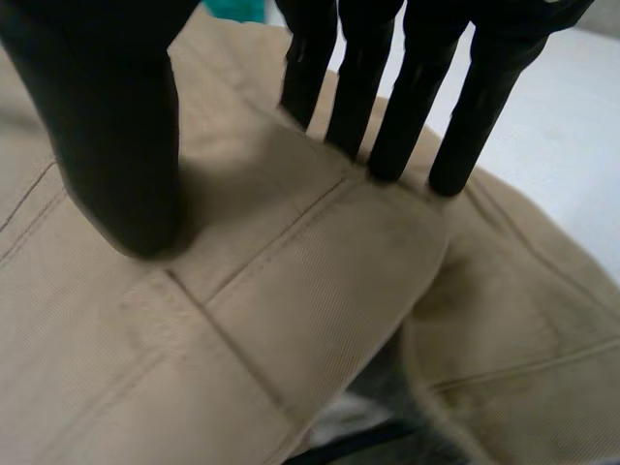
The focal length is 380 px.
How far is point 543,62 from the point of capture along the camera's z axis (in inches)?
18.63

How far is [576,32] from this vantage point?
52.5 centimetres
